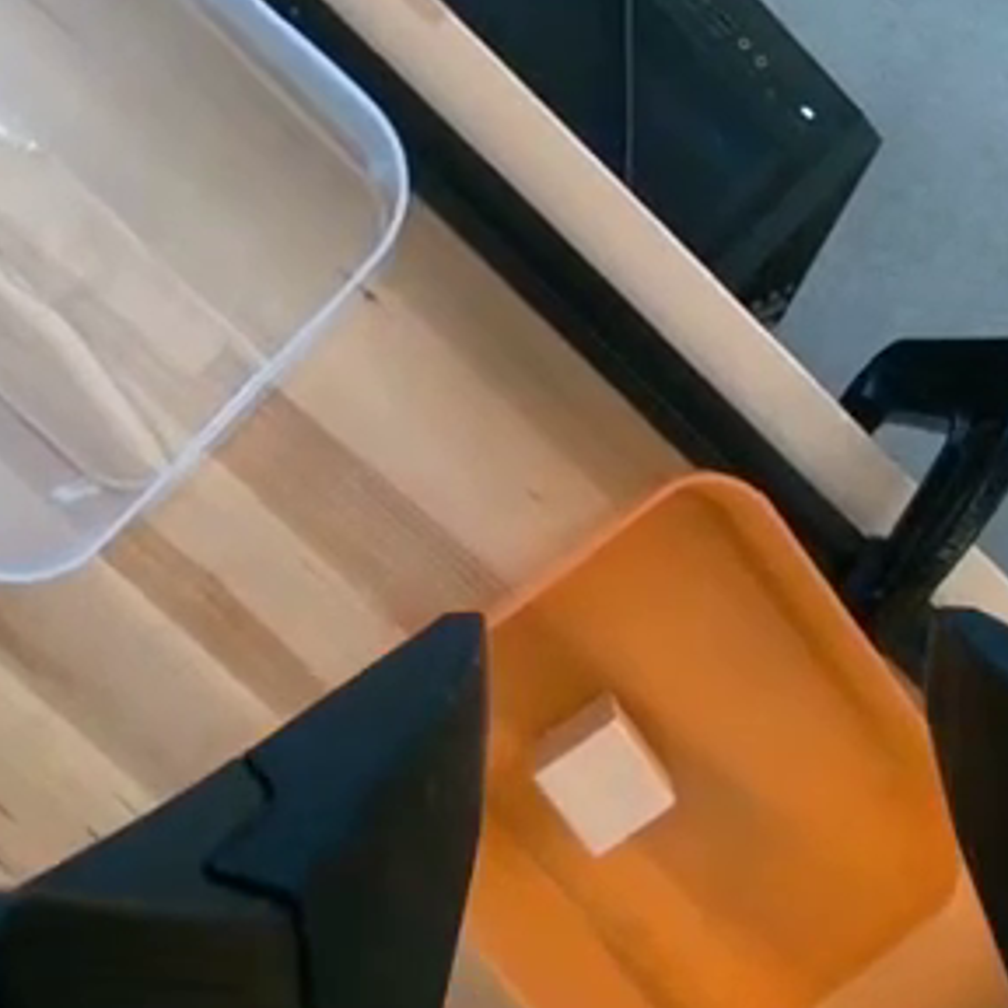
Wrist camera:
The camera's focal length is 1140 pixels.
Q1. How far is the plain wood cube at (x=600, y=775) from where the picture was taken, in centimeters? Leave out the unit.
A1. 33.7

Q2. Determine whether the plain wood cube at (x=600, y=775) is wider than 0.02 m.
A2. yep

